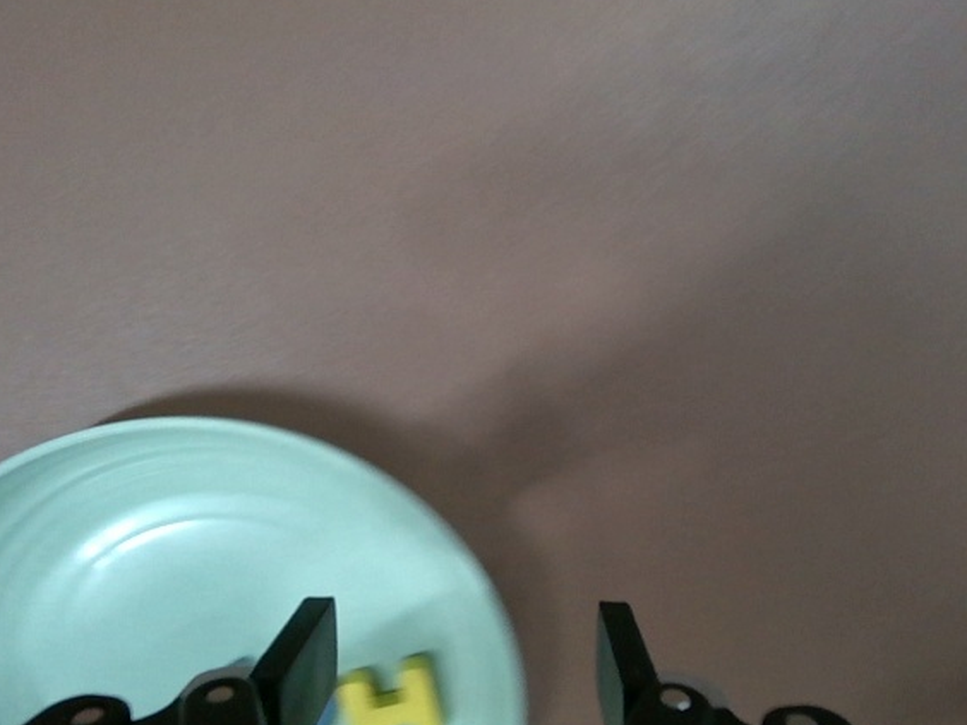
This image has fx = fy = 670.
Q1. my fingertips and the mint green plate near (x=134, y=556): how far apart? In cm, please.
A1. I'd put it at 12.5 centimetres.

